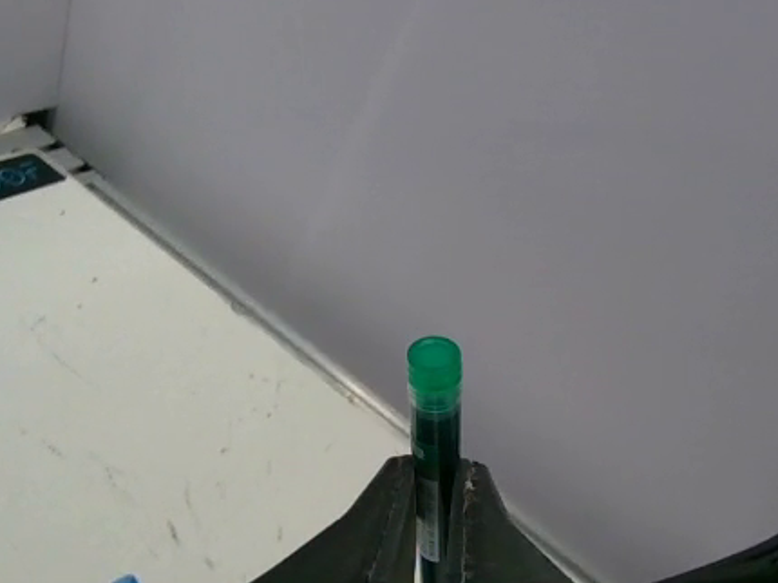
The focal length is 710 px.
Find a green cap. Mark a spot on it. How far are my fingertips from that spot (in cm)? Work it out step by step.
Where the fingertips would meet: at (438, 476), depth ≈ 14.9 cm
Green cap: at (435, 357), depth ≈ 12.4 cm
Forward = object depth - fingertip depth = 12.4 - 14.9 = -2.5 cm
Right of the fingertips ≈ 0.0 cm
Down from the fingertips ≈ -2.3 cm
Distance = sqrt(forward^2 + right^2 + down^2) = sqrt((-2.5)^2 + 0.0^2 + (-2.3)^2) = 3.4 cm
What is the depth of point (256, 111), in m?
0.503
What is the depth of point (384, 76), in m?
0.454
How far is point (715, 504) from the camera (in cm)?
51.2
